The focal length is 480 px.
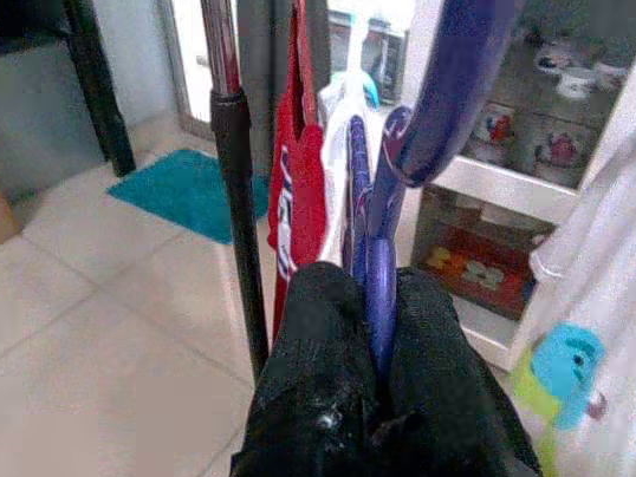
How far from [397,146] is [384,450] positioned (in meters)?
0.040

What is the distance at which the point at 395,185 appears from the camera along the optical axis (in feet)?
0.250

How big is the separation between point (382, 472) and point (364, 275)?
0.112 feet

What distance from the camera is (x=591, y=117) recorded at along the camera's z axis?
2.282 feet

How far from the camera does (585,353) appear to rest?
1.058ft

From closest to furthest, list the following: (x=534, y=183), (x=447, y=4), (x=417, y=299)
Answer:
(x=447, y=4)
(x=417, y=299)
(x=534, y=183)

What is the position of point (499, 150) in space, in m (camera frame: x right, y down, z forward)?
(0.335, -0.162, 0.863)

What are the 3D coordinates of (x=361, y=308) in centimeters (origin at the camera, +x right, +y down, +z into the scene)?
(0.7, 1.1, 7.6)

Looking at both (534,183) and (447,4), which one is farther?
(534,183)

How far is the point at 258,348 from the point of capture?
506 millimetres

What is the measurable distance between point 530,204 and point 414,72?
10.51 inches

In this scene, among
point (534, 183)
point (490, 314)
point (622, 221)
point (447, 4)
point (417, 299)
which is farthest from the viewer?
point (490, 314)

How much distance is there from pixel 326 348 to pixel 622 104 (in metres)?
0.656

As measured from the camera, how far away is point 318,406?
0.191 feet

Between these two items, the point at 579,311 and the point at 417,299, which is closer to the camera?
the point at 417,299

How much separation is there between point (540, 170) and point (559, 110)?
0.125 metres

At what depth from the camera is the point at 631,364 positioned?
0.286 meters

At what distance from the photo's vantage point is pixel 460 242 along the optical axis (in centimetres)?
106.8

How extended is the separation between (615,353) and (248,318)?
1.033 feet

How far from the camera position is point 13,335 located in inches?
41.85

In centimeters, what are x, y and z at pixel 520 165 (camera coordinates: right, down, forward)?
(36.7, -13.1, 84.4)

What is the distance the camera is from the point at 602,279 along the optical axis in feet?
1.016
